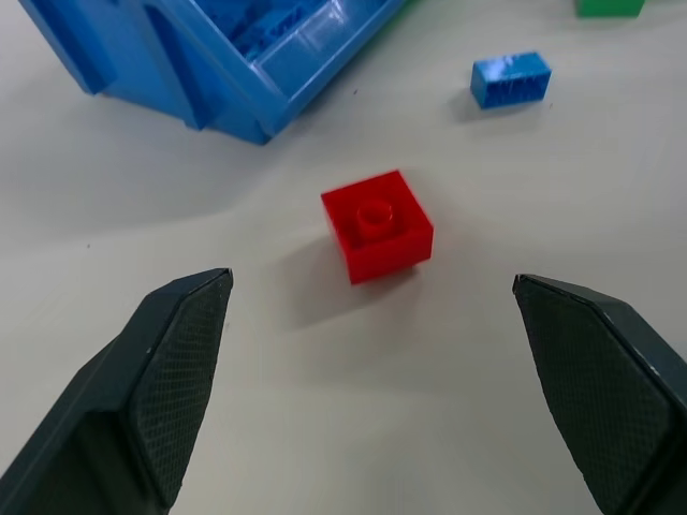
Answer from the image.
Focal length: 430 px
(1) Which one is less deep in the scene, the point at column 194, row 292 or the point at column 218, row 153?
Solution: the point at column 194, row 292
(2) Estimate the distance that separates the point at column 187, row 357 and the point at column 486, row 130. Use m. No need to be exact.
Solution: 0.18 meters
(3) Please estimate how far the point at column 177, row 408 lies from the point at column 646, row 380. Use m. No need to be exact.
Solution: 0.07 meters
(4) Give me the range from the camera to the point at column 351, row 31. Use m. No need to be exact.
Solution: 0.21 meters
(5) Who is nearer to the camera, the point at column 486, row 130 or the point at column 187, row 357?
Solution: the point at column 187, row 357
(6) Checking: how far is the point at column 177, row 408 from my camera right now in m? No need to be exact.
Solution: 0.07 meters
